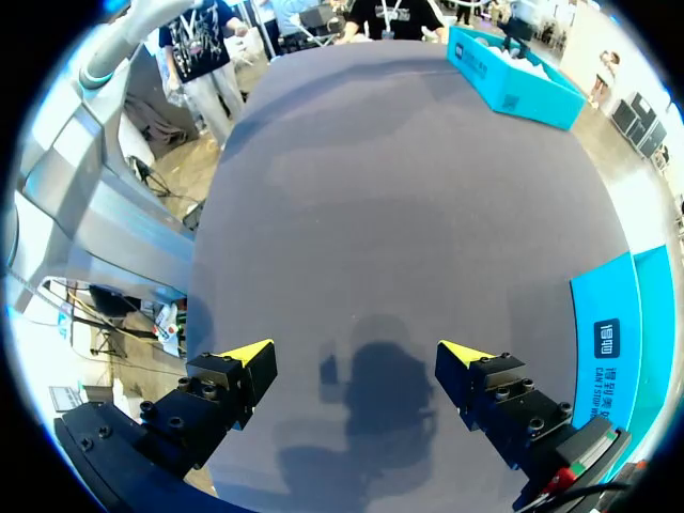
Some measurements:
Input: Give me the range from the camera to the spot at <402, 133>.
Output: The camera is 0.360 meters from the spot at <402, 133>.
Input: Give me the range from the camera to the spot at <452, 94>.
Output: The camera is 0.396 meters from the spot at <452, 94>.
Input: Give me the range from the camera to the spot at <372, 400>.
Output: The camera is 0.238 meters from the spot at <372, 400>.
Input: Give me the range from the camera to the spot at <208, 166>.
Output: The camera is 1.528 meters from the spot at <208, 166>.
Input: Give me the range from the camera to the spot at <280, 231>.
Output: The camera is 0.323 meters from the spot at <280, 231>.
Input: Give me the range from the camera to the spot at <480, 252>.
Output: The camera is 0.278 meters from the spot at <480, 252>.
